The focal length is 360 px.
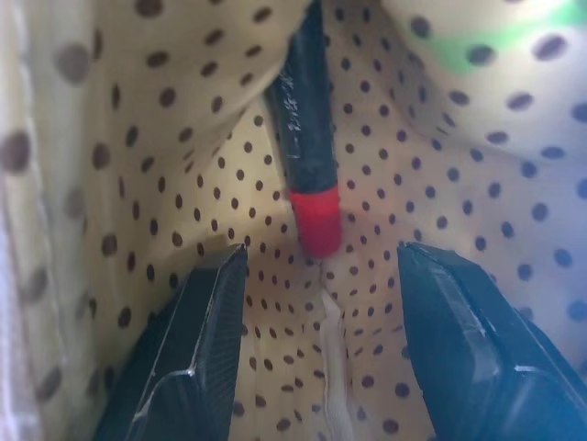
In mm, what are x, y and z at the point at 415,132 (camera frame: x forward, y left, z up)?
(105, -37, 25)

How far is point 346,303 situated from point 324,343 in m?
0.016

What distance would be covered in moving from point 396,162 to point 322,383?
2.99 inches

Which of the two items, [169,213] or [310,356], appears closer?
[169,213]

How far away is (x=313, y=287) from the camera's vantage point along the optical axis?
137 mm

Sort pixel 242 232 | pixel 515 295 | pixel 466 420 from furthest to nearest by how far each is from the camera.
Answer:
1. pixel 242 232
2. pixel 515 295
3. pixel 466 420

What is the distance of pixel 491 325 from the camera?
0.203 feet

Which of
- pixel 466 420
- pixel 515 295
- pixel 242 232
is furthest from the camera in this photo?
pixel 242 232

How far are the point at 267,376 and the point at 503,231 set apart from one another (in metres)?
0.082

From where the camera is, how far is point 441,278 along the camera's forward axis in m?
0.073

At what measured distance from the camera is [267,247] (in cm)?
13.1

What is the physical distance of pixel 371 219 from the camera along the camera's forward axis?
126 mm

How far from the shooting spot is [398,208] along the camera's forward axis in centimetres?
12.0

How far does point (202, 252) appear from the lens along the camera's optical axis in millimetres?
98

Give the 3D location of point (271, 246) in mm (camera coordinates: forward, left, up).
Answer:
(132, 6, -10)

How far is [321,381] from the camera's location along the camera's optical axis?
11.9 centimetres

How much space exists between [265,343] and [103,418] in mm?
73

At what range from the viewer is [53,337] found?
1.91 inches

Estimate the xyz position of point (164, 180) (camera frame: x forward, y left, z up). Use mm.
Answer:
(77, 27, 8)

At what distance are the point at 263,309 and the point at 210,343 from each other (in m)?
0.068

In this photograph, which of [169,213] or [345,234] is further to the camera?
[345,234]

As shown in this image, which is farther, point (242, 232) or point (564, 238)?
point (242, 232)

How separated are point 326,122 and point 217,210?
4.3 cm
